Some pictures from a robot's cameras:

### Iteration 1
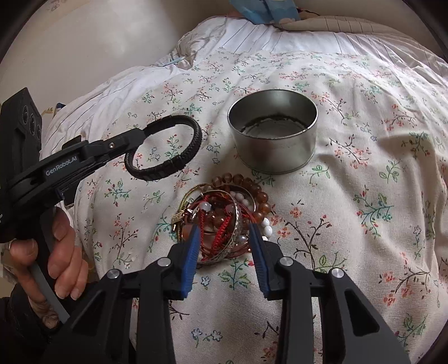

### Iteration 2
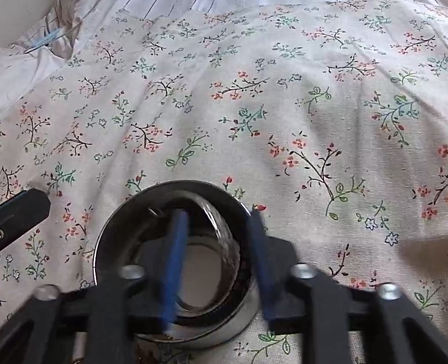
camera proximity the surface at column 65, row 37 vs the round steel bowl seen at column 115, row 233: the round steel bowl seen at column 115, row 233
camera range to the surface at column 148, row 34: 45.7 centimeters
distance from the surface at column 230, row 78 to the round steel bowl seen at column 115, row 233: 19.9 centimeters
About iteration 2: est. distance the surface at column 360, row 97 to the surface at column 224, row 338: 20.6 centimeters
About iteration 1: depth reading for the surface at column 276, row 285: 6.5 centimeters
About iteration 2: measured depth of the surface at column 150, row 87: 34.0 centimeters
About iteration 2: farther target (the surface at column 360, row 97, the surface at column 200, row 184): the surface at column 360, row 97
